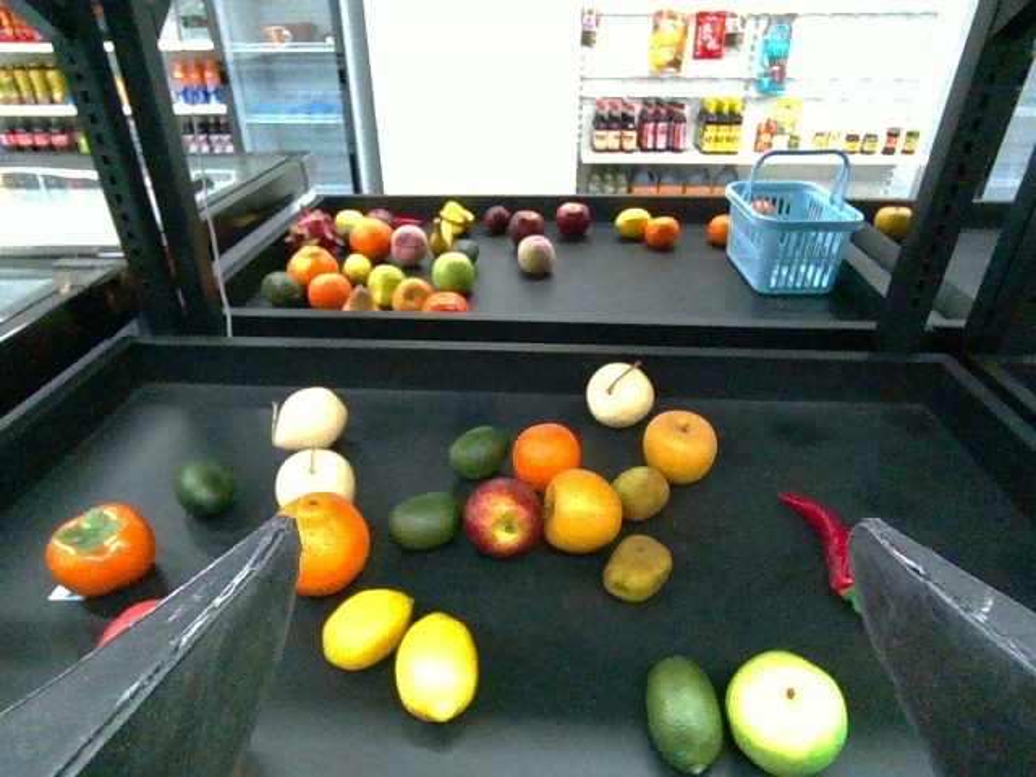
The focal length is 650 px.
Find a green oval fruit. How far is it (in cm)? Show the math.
Position in the image: (685, 719)
Endpoints: (647, 721), (719, 709)
Size in pixels = √((719 − 647)² + (721 − 709)²) = 73 px
Physical size ≈ 5.5 cm
Distance from the camera = focal length × physical size / size in pixels = 650 × 5.5 / 73 = 49.0 cm
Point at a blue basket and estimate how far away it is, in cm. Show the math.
Position in the image: (789, 251)
Endpoints: (730, 222), (861, 222)
Size in pixels = 861 − 730 = 131 px
Physical size ≈ 27.7 cm
Distance from the camera = focal length × physical size / size in pixels = 650 × 27.7 / 131 = 137.4 cm
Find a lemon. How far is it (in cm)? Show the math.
Position in the image: (365, 630)
Endpoints: (324, 629), (407, 629)
Size in pixels = 407 − 324 = 83 px
Physical size ≈ 7.0 cm
Distance from the camera = focal length × physical size / size in pixels = 650 × 7.0 / 83 = 54.8 cm
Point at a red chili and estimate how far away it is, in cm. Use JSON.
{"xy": [821, 518], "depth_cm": 69.3}
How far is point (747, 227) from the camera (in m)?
1.426
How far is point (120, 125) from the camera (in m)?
0.831
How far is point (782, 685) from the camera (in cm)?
48.1
